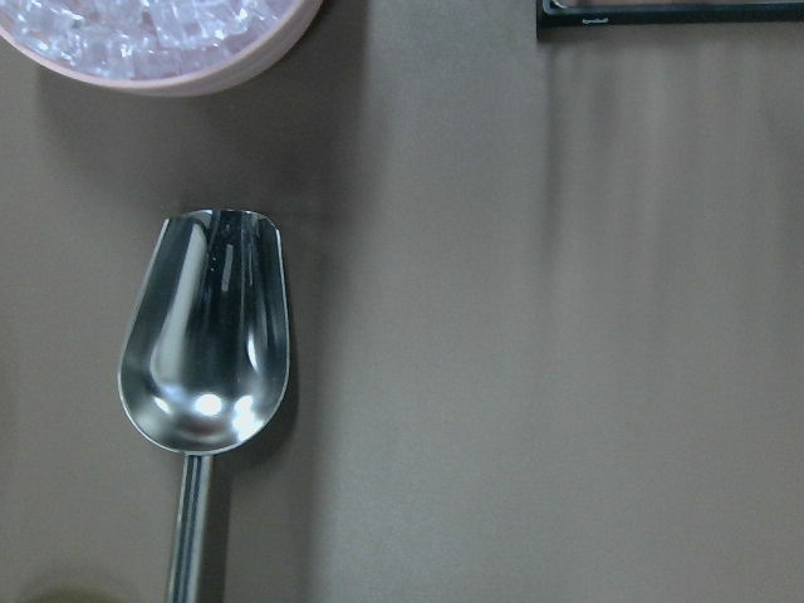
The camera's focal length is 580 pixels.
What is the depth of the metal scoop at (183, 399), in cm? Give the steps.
True span ≈ 8.7 cm
Edges: (118, 380), (265, 423)
Apparent span = sqrt((265 - 118)^2 + (423 - 380)^2) = 153 px
Distance = focal length * true span / apparent span = 580 * 8.7 / 153 = 33.0 cm
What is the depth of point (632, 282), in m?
0.364
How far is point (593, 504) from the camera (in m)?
0.365
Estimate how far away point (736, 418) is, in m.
0.364
